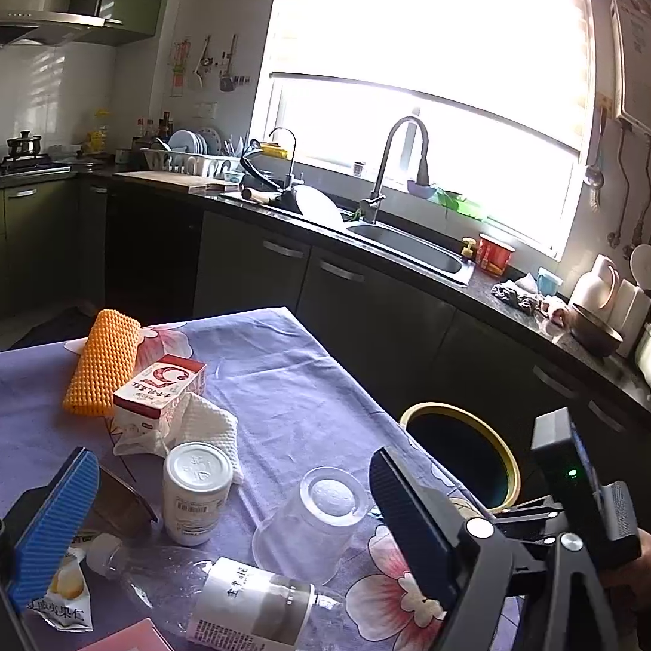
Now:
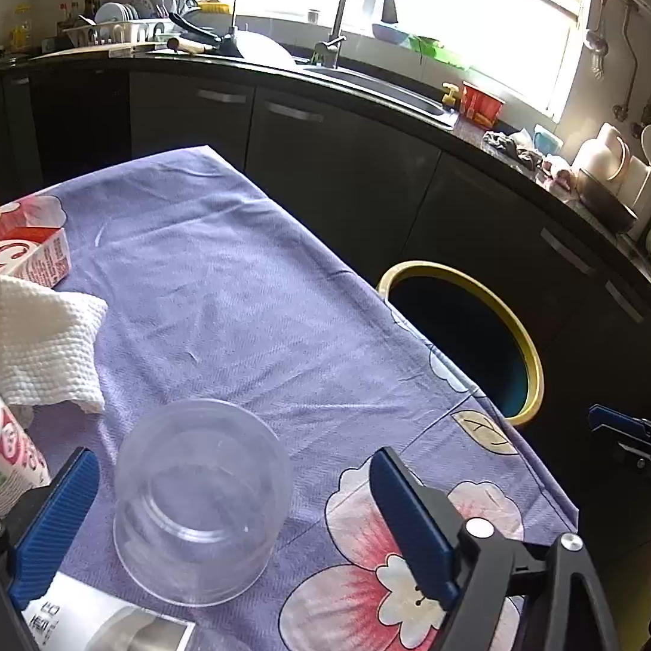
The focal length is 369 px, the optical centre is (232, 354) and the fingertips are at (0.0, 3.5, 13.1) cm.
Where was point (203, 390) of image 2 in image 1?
[299, 477]
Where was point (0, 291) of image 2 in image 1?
[191, 402]
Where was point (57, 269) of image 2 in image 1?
[199, 391]
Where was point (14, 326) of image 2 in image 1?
[195, 424]
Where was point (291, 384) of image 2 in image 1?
[348, 477]
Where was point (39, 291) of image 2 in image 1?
[212, 406]
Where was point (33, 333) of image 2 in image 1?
[205, 431]
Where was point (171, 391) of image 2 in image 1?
[280, 476]
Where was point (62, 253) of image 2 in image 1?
[203, 381]
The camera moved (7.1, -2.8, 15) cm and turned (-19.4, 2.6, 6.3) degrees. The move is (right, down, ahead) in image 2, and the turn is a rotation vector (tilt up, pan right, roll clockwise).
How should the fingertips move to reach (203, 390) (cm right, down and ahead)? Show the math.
Match in image 1: (299, 477)
Lens distortion: small
With the camera's turn undone = (299, 477) rotated by (19.4, -2.6, -6.3) degrees = (285, 341)
Parallax in x = 285 − 203 = 82 px
Pixels from centre = 285 − 232 = 53 px
Depth = (focal length × move right − pixels from centre × move ahead) / parallax = (369 × 7.1 − 53 × 15) / 82 = (2619.9 − 795) / 82 = 1824.9 / 82 = 22.3 cm
Right of the camera = (x − centre x) × depth / focal length = (203 − 232) × 22.3 / 369 = -1.8 cm
Down from the camera = (y − centre y) × depth / focal length = (390 − 354) × 22.3 / 369 = 2.2 cm
From the fingertips = (right, down, depth) − fingertips = (-1.8, 2.2, 22.3) − (0.0, 3.5, 13.1) = (-1.8, -1.3, 9.2) cm
Between the fingers? no
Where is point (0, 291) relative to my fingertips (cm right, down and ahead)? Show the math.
Match in image 1: (191, 402)
Lens distortion: too large to triangulate
Depth ≈ 16.7 cm
Right of the camera ≈ -12.4 cm
Down from the camera ≈ -3.4 cm
From the fingertips = (right, down, depth) − fingertips = (-12.4, -3.4, 16.7) − (0.0, 3.5, 13.1) = (-12.4, -6.9, 3.6) cm
Between the fingers? no
